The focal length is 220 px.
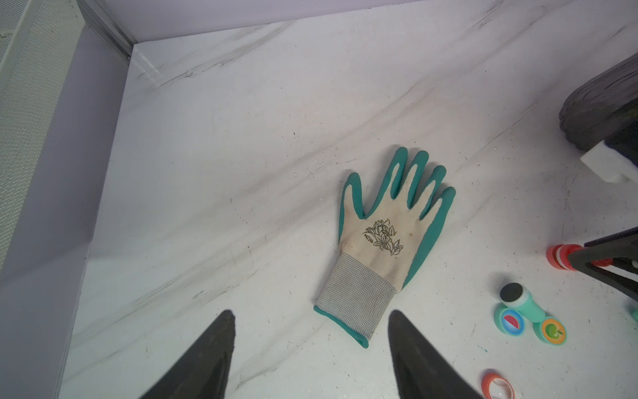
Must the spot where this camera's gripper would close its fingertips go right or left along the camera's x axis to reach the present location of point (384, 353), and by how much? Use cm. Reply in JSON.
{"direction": "right", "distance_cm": 7.7}

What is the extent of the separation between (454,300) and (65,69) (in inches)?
18.42

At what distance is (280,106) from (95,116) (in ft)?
0.997

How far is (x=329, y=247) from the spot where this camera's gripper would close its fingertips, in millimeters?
189

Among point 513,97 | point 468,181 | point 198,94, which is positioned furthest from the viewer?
point 198,94

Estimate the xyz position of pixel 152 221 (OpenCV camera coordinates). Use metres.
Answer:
(-0.228, 0.032, 0.316)

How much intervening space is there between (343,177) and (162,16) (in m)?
0.439

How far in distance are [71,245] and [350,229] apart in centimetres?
38.9

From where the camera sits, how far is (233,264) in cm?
28.8

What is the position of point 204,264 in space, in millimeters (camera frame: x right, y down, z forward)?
(-143, 82, 292)

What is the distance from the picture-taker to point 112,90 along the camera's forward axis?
39.9 centimetres

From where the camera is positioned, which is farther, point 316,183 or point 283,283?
point 316,183

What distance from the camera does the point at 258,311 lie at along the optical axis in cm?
27.0

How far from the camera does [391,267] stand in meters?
0.261

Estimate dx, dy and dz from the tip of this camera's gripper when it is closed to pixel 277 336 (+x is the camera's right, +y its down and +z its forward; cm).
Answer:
(-4.2, 10.2, 16.5)

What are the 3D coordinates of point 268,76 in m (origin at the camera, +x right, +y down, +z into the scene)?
(-0.075, -0.186, 0.371)

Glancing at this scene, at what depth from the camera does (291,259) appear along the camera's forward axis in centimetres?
28.3

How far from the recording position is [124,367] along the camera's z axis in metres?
0.267

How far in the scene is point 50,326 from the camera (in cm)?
28.7

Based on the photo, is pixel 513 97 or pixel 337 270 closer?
pixel 337 270

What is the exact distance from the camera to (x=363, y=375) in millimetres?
242

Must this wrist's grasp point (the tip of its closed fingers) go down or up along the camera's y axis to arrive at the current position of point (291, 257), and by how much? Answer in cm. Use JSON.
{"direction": "down", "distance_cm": 2.1}

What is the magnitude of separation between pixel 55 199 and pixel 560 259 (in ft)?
2.072

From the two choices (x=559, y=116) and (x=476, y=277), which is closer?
(x=476, y=277)

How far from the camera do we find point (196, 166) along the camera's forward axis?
13.20 inches

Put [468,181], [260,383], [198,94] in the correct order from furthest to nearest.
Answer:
[198,94] → [468,181] → [260,383]

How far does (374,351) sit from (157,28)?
2.029ft
